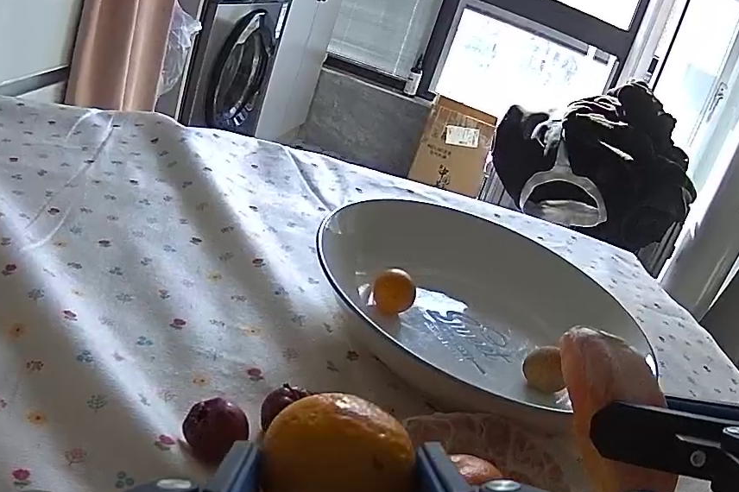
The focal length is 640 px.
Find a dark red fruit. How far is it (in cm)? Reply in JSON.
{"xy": [216, 424], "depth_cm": 22.9}
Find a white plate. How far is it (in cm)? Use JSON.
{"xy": [494, 295], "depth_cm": 40.7}
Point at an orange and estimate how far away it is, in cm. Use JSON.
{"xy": [336, 459], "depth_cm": 13.7}
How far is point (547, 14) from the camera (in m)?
2.492
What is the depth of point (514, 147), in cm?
126.5
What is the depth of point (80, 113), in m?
0.491
